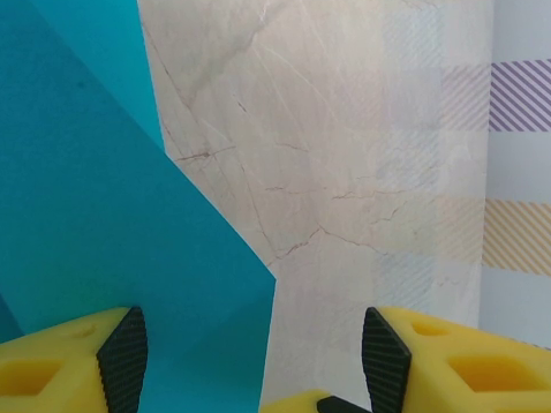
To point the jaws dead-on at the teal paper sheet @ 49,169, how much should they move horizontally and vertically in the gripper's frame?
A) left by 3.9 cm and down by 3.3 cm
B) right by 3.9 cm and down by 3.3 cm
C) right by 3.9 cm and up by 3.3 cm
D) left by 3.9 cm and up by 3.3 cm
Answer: D) left by 3.9 cm and up by 3.3 cm
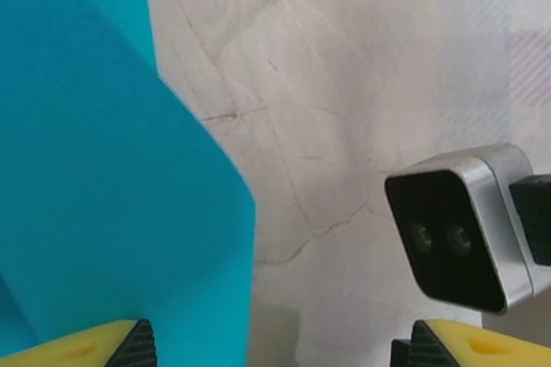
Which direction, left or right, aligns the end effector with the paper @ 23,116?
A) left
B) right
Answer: A) left
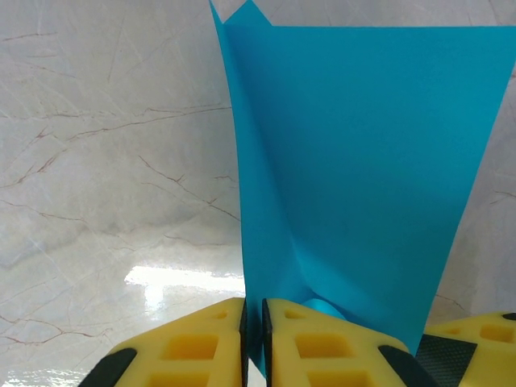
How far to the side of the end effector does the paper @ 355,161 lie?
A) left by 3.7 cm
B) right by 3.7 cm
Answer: B) right by 3.7 cm
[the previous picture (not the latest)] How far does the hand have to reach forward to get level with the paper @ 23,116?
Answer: 2.1 cm
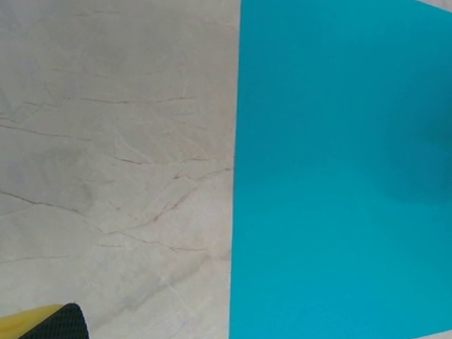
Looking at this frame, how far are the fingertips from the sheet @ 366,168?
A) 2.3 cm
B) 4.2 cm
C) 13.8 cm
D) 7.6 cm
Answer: C) 13.8 cm
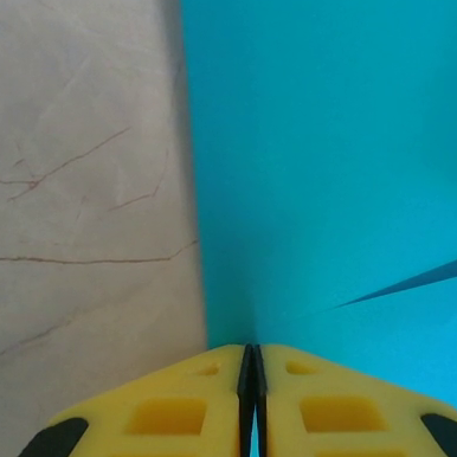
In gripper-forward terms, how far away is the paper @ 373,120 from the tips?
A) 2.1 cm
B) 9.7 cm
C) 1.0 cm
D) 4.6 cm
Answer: A) 2.1 cm
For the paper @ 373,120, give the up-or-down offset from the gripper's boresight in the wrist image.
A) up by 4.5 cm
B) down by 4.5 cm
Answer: A) up by 4.5 cm
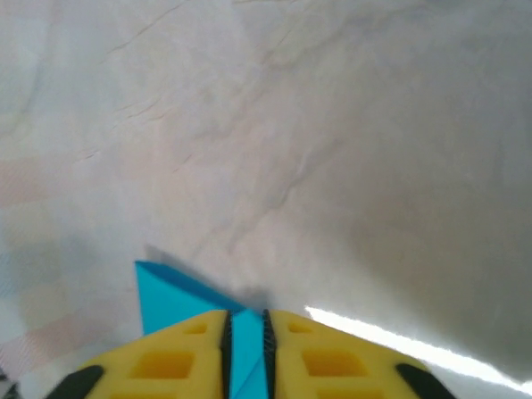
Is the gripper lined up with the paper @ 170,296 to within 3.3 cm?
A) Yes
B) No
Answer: B) No
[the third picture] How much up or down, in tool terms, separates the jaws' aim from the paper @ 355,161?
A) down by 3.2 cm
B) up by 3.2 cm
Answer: B) up by 3.2 cm
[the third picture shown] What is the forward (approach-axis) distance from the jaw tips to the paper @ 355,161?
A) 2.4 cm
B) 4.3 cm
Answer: B) 4.3 cm
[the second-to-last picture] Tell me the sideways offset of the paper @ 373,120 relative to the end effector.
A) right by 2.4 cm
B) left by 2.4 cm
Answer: A) right by 2.4 cm
